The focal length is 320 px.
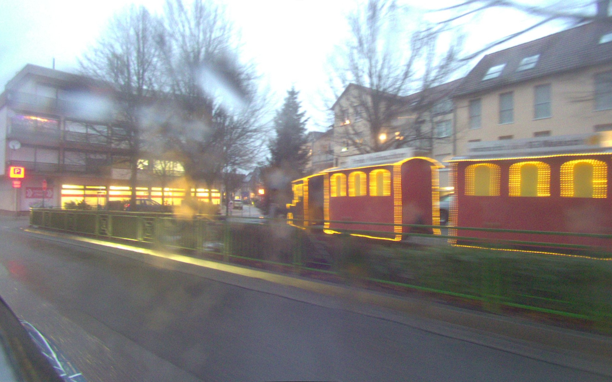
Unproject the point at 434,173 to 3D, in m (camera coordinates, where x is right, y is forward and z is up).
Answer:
(3.64, 8.67, 0.44)

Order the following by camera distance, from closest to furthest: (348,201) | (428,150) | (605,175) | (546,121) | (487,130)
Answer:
1. (605,175)
2. (348,201)
3. (546,121)
4. (487,130)
5. (428,150)

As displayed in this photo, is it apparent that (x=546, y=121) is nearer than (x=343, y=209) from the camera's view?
No

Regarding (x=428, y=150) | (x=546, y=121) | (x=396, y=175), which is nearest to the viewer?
(x=396, y=175)

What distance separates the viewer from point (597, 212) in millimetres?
5813

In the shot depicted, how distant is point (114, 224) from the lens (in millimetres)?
10492

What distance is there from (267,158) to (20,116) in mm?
25892

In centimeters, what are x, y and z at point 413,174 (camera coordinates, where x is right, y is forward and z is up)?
(288, 816, 39)

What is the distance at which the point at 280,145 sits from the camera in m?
17.8

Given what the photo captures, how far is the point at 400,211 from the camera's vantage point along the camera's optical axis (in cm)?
784

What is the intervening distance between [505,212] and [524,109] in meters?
17.7

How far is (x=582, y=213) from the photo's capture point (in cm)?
593

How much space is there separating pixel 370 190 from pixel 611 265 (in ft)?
16.1

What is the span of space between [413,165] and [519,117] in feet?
56.3

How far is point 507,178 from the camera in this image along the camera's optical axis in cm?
662

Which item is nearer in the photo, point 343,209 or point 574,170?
point 574,170

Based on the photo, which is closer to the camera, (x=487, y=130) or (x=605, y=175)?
(x=605, y=175)

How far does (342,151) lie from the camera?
34067 mm

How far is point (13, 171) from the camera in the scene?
25381 millimetres

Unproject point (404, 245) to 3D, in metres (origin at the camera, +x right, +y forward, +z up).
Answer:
(2.77, 8.53, -1.45)

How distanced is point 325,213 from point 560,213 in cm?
656

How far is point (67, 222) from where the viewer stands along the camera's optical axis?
12.8 m

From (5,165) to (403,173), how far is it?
113 ft
